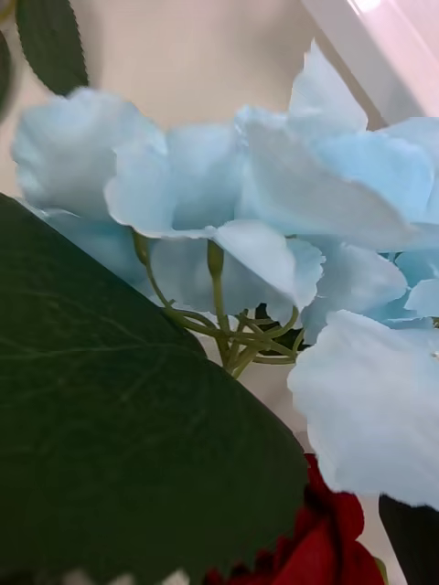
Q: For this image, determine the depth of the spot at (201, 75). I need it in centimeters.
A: 17 centimeters
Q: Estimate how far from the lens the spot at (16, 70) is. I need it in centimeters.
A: 18 centimeters
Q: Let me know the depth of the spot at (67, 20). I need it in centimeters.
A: 17 centimeters
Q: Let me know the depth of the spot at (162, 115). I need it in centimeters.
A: 17 centimeters
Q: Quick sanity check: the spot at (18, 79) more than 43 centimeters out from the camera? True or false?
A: False
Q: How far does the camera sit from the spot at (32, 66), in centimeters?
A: 17 centimeters
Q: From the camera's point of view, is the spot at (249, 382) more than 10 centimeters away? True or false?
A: True
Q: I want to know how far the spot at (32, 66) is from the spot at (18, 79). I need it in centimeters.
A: 1 centimeter
